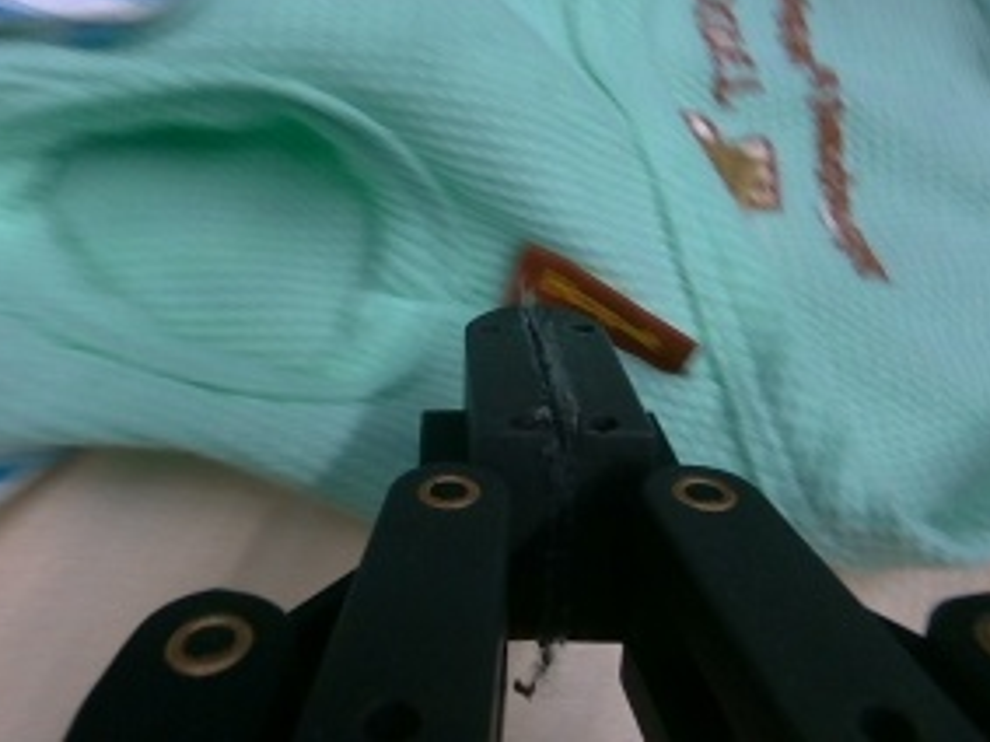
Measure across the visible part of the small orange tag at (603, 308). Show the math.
True size ≈ 2.8 cm
Endpoints: (518, 268), (694, 352)
Size in pixels = √((694 − 518)² + (352 − 268)²) = 195 px
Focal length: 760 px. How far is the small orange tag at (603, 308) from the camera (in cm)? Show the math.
Distance = focal length × true size ÷ size in pixels = 760 × 2.8 ÷ 195 = 10.9 cm
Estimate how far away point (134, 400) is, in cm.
9.6
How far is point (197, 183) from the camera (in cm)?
11.9
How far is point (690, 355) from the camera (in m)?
0.105
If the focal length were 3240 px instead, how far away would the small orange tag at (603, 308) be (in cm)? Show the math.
Distance = focal length × true size ÷ size in pixels = 3240 × 2.8 ÷ 195 = 46.5 cm
